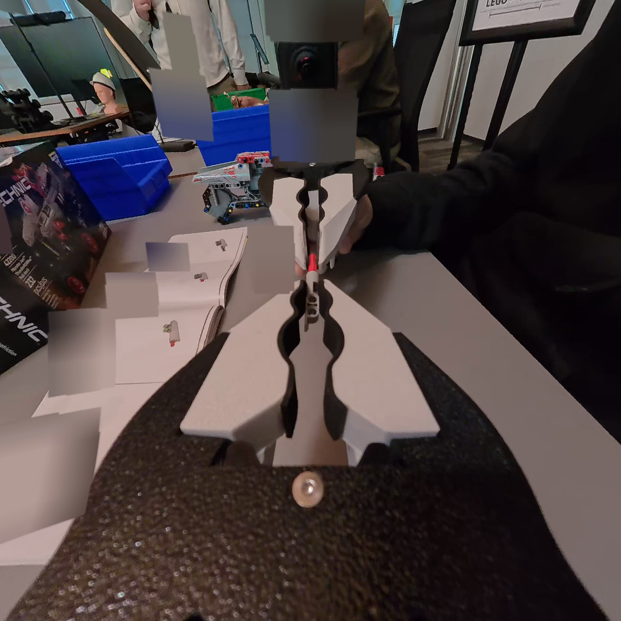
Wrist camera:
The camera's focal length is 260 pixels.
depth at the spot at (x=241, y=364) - 3.2 inches.
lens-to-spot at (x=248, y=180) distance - 16.4 inches.
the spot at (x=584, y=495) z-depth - 5.5 inches.
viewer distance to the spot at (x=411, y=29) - 41.4 inches.
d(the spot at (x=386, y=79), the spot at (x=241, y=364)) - 52.0 inches.
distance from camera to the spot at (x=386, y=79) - 39.2 inches.
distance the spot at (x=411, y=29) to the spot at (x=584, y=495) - 61.2 inches.
